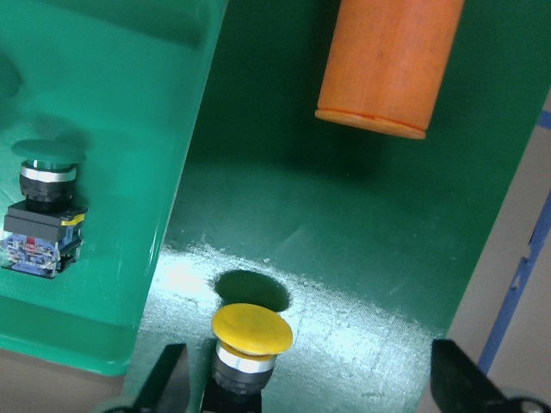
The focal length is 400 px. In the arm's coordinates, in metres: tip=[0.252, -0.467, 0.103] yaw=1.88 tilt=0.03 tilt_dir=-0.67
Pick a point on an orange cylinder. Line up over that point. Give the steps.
Orange cylinder: at (391, 46)
Where the gripper would land: (303, 312)
Error right in the picture ~ 0.030 m
Error up in the picture ~ 0.113 m
Picture right, in the arm's axes = (cos(yaw), sin(yaw)) = (cos(1.88), sin(1.88)) = (-0.304, 0.953)
Picture up, in the arm's axes = (-sin(yaw), cos(yaw)) = (-0.953, -0.304)
Move = error right * picture right + error up * picture up = 0.030 * (-0.304, 0.953) + 0.113 * (-0.953, -0.304) = (-0.117, -0.006) m
Goal = tip + move = (0.252, -0.467) + (-0.117, -0.006) = (0.135, -0.473) m
Distance to move = sqrt((-0.117)**2 + (-0.006)**2) = 0.117 m
Lined up before moving (within 0.02 m)? 0.117 >= 0.02, so no
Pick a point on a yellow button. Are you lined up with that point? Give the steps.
Yellow button: at (255, 330)
Where the gripper would land: (303, 312)
Error right in the picture ~ -0.022 m
Error up in the picture ~ -0.001 m
Picture right, in the arm's axes = (cos(yaw), sin(yaw)) = (cos(1.88), sin(1.88)) = (-0.304, 0.953)
Picture up, in the arm's axes = (-sin(yaw), cos(yaw)) = (-0.953, -0.304)
Move = error right * picture right + error up * picture up = -0.022 * (-0.304, 0.953) + (-0.001) * (-0.953, -0.304) = (0.008, -0.021) m
Goal = tip + move = (0.252, -0.467) + (0.008, -0.021) = (0.260, -0.488) m
Distance to move = sqrt(0.008**2 + (-0.021)**2) = 0.022 m
Lined up (within 0.02 m)? 0.022 >= 0.02, so no
